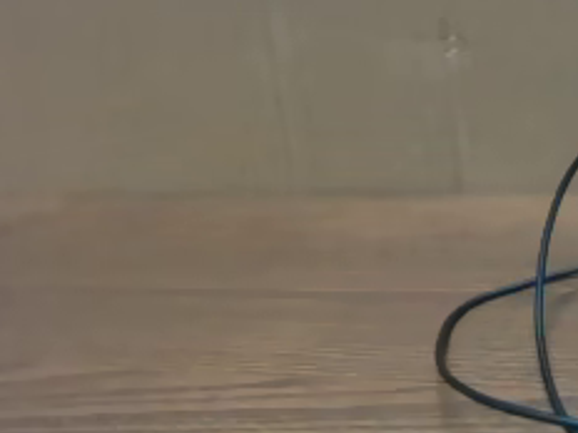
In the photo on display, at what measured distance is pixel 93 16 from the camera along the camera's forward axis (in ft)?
2.394

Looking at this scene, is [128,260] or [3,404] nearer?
[3,404]

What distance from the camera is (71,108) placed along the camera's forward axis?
0.778 metres

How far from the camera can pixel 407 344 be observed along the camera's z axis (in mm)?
458

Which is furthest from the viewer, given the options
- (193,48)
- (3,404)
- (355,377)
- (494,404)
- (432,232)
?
(193,48)

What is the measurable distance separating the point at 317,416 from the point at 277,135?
0.330 meters

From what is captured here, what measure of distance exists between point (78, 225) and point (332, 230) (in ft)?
0.760

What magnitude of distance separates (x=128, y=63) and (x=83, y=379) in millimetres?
323

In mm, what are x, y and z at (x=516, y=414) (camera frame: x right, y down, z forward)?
(107, 93, 367)

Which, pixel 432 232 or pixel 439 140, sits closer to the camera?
pixel 432 232

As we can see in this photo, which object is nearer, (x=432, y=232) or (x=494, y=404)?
(x=494, y=404)

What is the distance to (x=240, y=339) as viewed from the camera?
1.657 ft

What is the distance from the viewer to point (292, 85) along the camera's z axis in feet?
2.215

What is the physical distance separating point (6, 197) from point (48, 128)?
0.293ft

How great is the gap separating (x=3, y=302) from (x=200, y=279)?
0.465 ft

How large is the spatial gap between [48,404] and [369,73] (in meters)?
0.331

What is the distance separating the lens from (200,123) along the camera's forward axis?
0.726m

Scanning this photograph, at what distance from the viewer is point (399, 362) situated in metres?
0.444

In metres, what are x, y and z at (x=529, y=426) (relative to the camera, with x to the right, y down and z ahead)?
(0.114, 0.101, 0.372)

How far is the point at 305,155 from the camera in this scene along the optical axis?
69.6cm

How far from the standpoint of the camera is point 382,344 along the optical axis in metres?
0.464

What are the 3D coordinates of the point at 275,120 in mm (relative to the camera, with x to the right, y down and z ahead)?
(-8, -80, 694)

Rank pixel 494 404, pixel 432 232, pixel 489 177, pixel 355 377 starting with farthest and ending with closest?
pixel 489 177 → pixel 432 232 → pixel 355 377 → pixel 494 404
